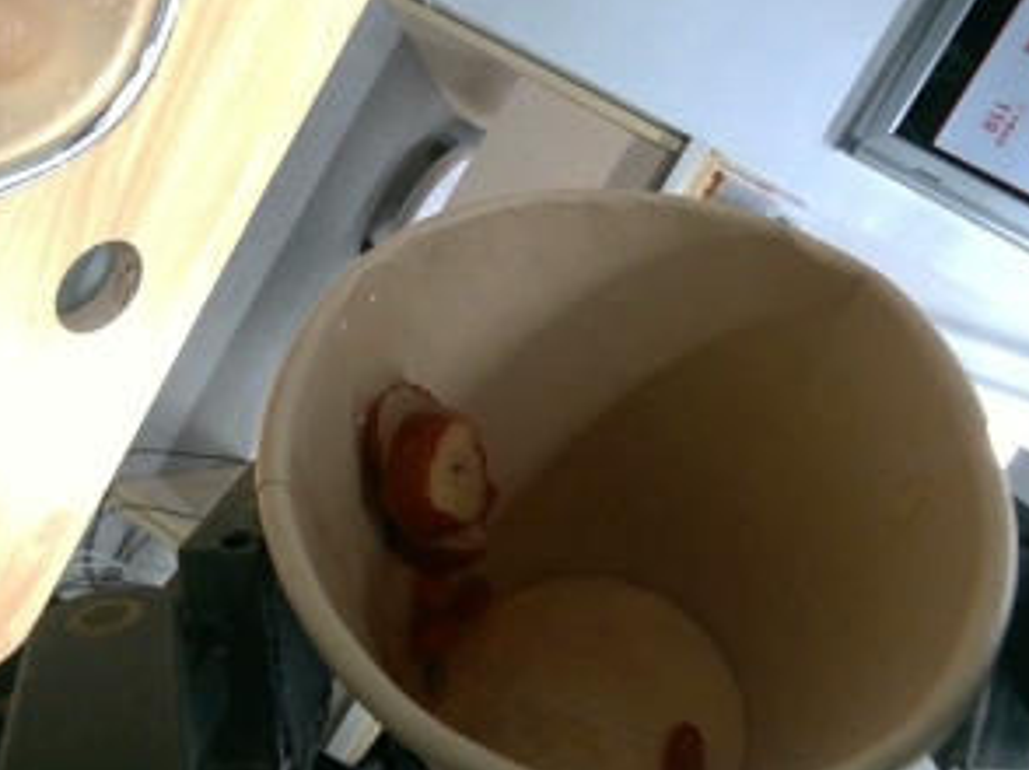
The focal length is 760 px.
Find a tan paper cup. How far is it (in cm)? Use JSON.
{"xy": [747, 565], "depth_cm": 13.7}
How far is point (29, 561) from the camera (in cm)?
42.8
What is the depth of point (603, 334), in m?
0.125
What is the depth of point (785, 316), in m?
0.104
